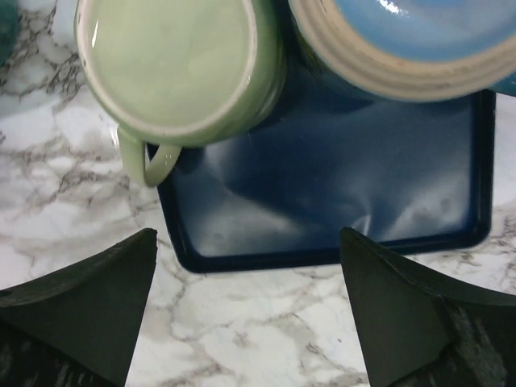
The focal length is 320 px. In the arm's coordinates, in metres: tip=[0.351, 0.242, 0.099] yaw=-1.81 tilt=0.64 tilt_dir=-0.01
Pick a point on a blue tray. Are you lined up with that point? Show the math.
Blue tray: at (264, 197)
Spot straight below the gripper: (269, 195)
Error right in the image ≈ -0.005 m
Error up in the image ≈ -0.002 m
Image right, in the arm's axes = (cos(yaw), sin(yaw)) = (cos(-1.81), sin(-1.81)) = (-0.237, -0.972)
Image up, in the arm's axes = (-sin(yaw), cos(yaw)) = (0.972, -0.237)
Move = error right × image right + error up × image up = -0.005 × (-0.237, -0.972) + (-0.002) × (0.972, -0.237) = (-0.001, 0.005) m
Target = tip + move = (0.351, 0.242) + (-0.001, 0.005) = (0.350, 0.247) m
Length of the move = √((-0.001)² + 0.005²) = 0.005 m
Lined up (within 0.02 m)? 0.005 < 0.02, so yes
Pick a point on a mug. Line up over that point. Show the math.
Mug: at (189, 72)
Spot straight below the gripper: (269, 195)
Error right in the image ≈ -0.019 m
Error up in the image ≈ 0.072 m
Image right, in the arm's axes = (cos(yaw), sin(yaw)) = (cos(-1.81), sin(-1.81)) = (-0.237, -0.972)
Image up, in the arm's axes = (-sin(yaw), cos(yaw)) = (0.972, -0.237)
Move = error right × image right + error up × image up = -0.019 × (-0.237, -0.972) + 0.072 × (0.972, -0.237) = (0.074, 0.001) m
Target = tip + move = (0.351, 0.242) + (0.074, 0.001) = (0.425, 0.243) m
Length of the move = √(0.074² + 0.001²) = 0.074 m
Lined up before the move (within 0.02 m)? 0.074 ≥ 0.02, so no
